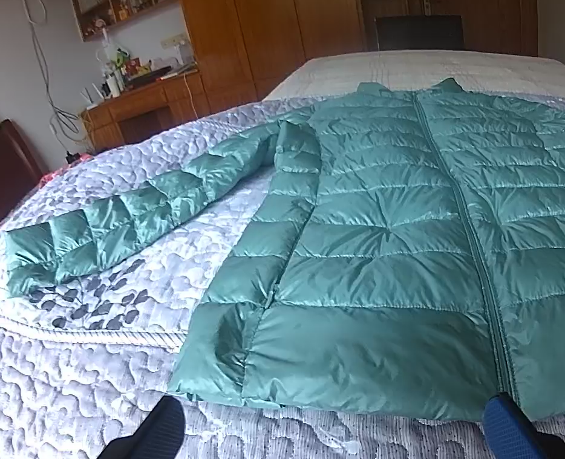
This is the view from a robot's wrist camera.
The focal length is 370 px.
[request] depth of the surface at (296, 95)
Round it. Spell it out.
[reply] eighty-seven centimetres
[request] Which one is closer to the lens, the surface at (259, 63) or the surface at (92, 225), in this image?
[reply] the surface at (92, 225)
[request] The surface at (368, 177) — depth? Round it. Spell it out.
[reply] thirty-eight centimetres
